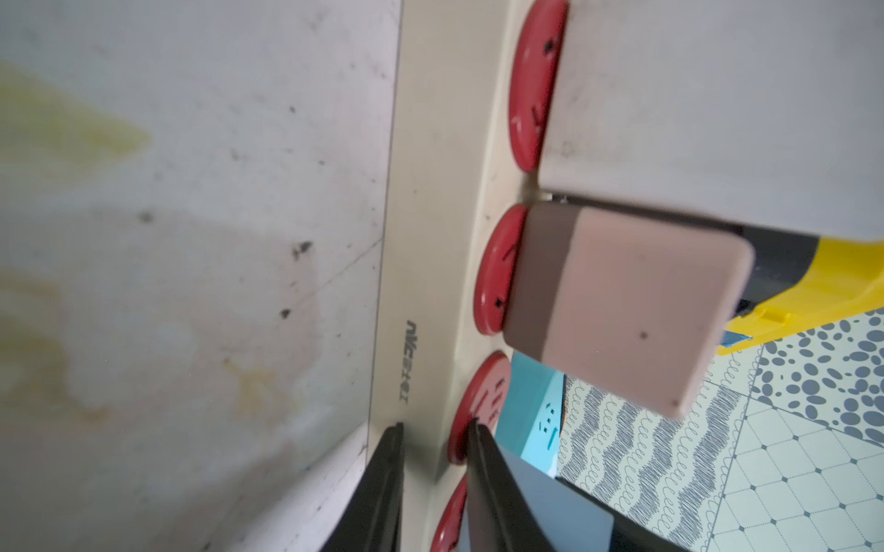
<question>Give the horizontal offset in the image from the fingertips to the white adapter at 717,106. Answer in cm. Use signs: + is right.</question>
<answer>5.1</answer>
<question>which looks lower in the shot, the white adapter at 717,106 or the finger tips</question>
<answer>the finger tips</answer>
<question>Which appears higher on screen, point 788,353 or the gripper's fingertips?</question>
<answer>point 788,353</answer>
